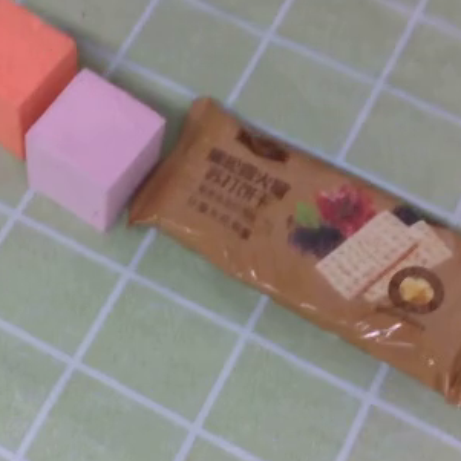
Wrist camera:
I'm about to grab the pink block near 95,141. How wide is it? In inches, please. 1.7
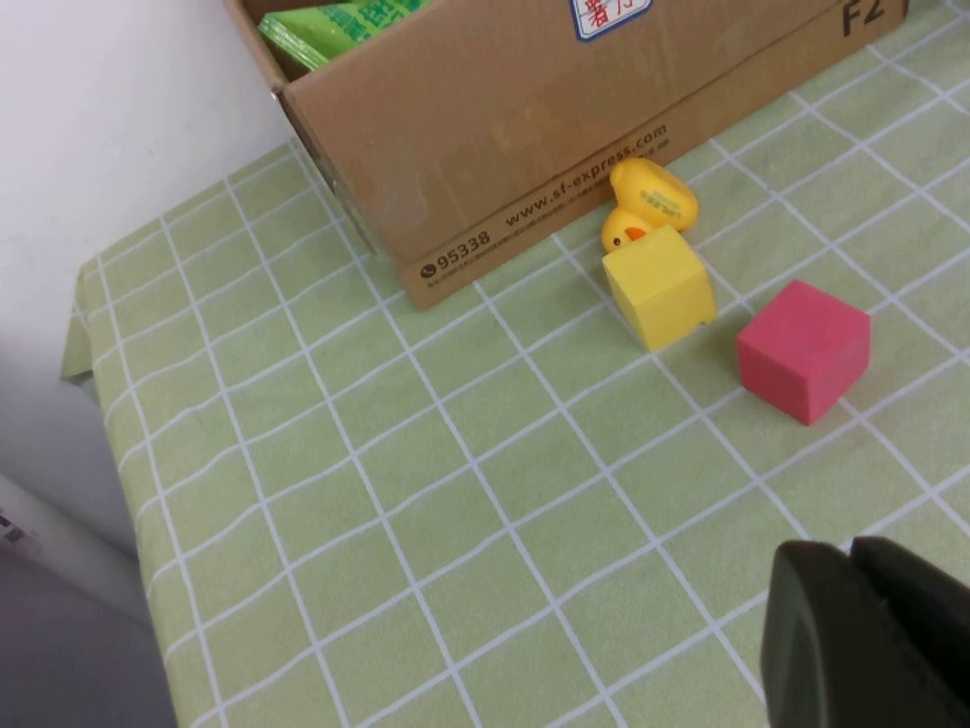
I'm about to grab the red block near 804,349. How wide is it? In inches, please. 1.9
